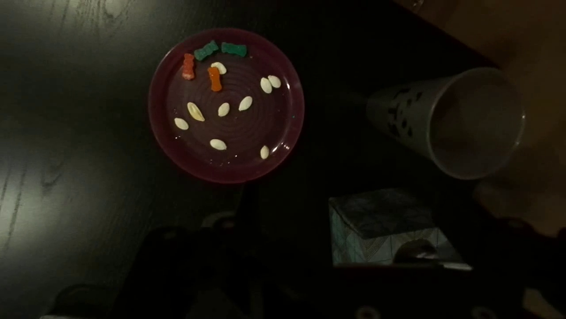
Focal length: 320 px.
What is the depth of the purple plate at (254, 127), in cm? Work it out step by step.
Real span ~ 18.8 cm
Opposite edges: (148, 105), (304, 105)
Apparent span = 304 - 148 = 156 px
Depth = focal length * real span / apparent span = 320 * 18.8 / 156 = 38.6 cm
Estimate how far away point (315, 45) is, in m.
0.420
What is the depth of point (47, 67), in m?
0.379
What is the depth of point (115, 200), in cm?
42.1
